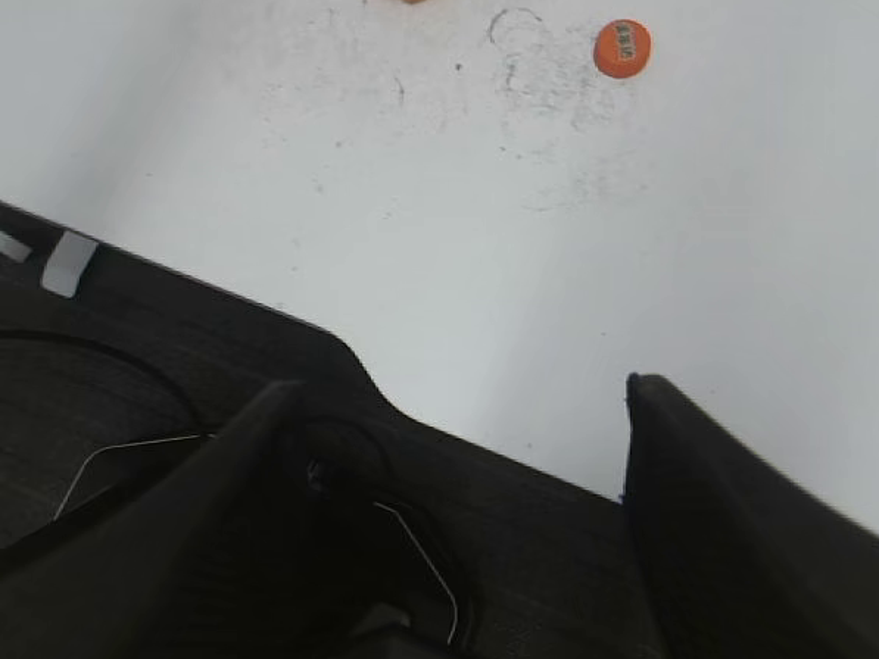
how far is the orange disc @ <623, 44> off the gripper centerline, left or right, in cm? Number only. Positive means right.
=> +8.8
